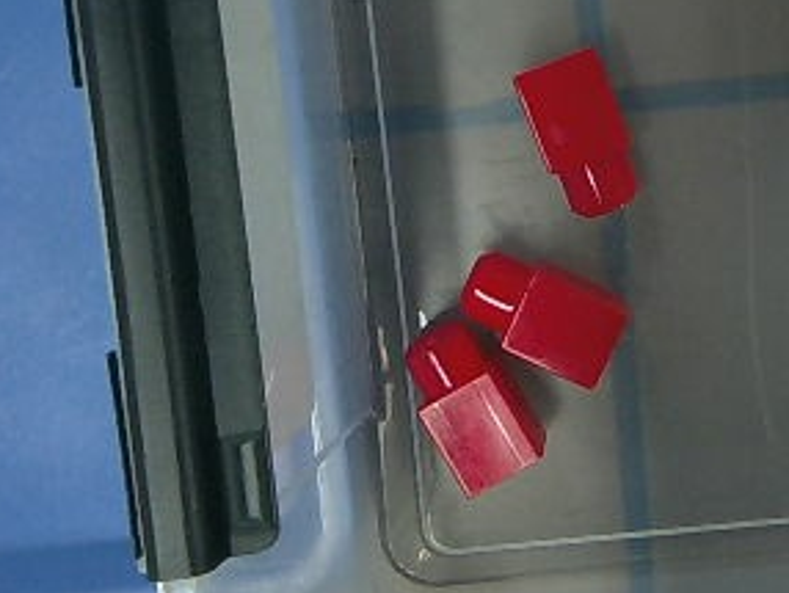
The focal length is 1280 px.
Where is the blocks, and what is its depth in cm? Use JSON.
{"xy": [575, 128], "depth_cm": 44.3}
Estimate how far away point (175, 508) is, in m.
0.310
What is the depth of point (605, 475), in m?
0.486
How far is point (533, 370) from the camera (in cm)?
48.1
